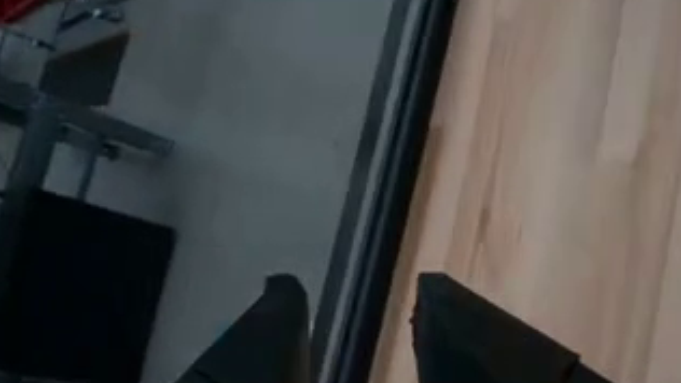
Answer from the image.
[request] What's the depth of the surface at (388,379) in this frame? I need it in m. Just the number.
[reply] 0.46
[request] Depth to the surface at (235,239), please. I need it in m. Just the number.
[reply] 2.23
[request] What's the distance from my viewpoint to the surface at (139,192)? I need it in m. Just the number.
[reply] 2.89
